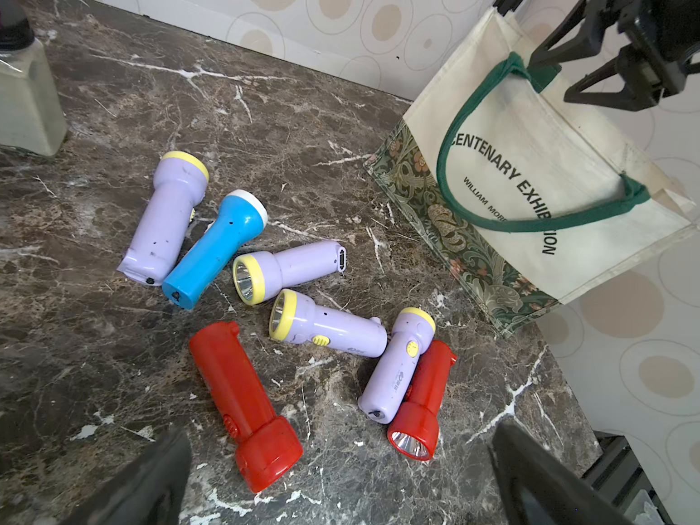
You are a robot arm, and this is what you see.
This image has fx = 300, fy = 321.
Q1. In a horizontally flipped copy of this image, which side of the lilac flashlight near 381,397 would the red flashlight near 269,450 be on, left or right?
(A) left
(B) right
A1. B

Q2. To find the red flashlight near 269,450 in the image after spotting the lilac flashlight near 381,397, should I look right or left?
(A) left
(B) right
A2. A

